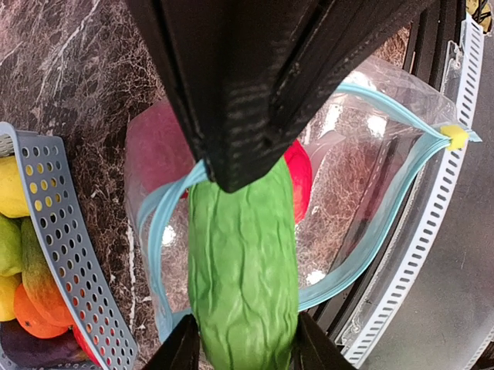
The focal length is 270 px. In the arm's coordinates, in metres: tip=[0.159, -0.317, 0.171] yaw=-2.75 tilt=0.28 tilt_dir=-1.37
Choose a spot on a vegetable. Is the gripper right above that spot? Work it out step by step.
Vegetable: pixel (243, 270)
Spot straight below the gripper: (246, 326)
Gap right in the image ≈ -0.001 m
Gap up in the image ≈ 0.033 m
Image right, in the arm's axes = (cos(yaw), sin(yaw)) = (cos(-2.75), sin(-2.75)) = (-0.924, -0.382)
Image up, in the arm's axes = (-sin(yaw), cos(yaw)) = (0.382, -0.924)
Move = gap right × image right + gap up × image up = -0.001 × (-0.924, -0.382) + 0.033 × (0.382, -0.924) = (0.014, -0.030) m
Goal = tip + move = (0.159, -0.317) + (0.014, -0.030) = (0.173, -0.347) m
Length of the move = √(0.014² + (-0.030)²) = 0.033 m
Lined up (within 0.02 m)? 0.033 ≥ 0.02, so no
